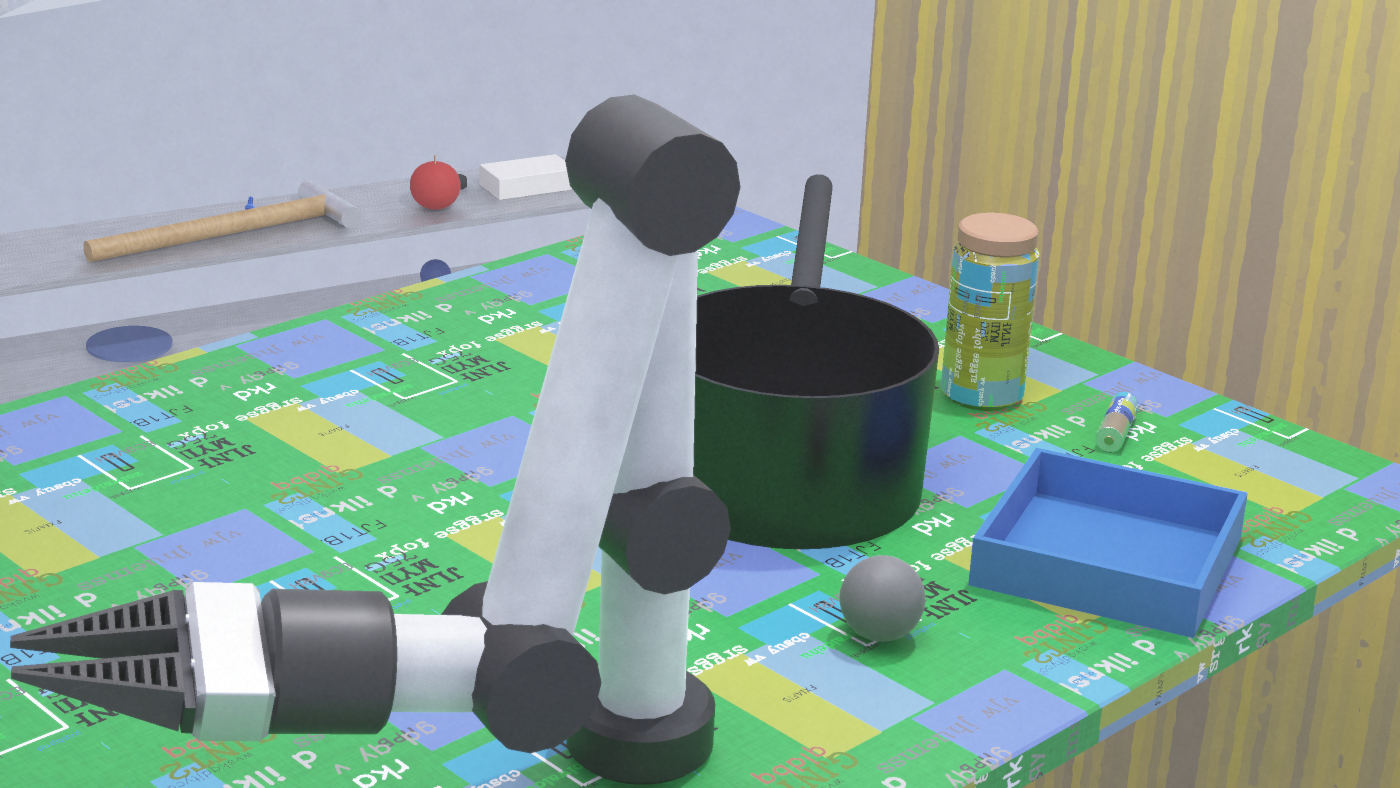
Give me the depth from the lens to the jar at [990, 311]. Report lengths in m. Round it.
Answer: 1.8 m
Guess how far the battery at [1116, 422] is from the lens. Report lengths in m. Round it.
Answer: 1.8 m
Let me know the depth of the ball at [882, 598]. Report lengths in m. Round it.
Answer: 1.5 m
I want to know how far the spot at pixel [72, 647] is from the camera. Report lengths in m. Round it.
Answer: 1.2 m
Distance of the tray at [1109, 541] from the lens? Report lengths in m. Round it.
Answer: 1.6 m
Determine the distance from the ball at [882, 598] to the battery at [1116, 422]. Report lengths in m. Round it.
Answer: 0.4 m
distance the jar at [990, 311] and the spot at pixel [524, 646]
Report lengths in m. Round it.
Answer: 0.7 m
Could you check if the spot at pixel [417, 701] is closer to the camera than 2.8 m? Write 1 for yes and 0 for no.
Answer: 1
